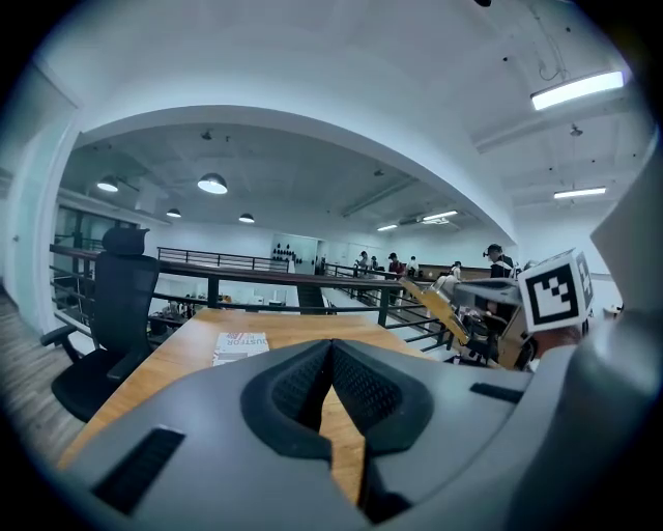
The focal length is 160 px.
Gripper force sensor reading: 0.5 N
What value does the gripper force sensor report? The gripper force sensor reports a value of 0.5 N.
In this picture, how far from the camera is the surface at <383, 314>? 1.371 meters.
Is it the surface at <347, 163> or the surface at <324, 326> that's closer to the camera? The surface at <324, 326>.
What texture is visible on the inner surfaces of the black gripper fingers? The inner surfaces of the gripper fingers have a fine, bumpy, grid-like texture.
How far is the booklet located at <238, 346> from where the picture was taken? 0.444 meters.
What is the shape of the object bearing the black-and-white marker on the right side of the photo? A cube
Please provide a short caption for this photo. A gripper is positioned above a wooden table beside a railing in a spacious indoor workspace.
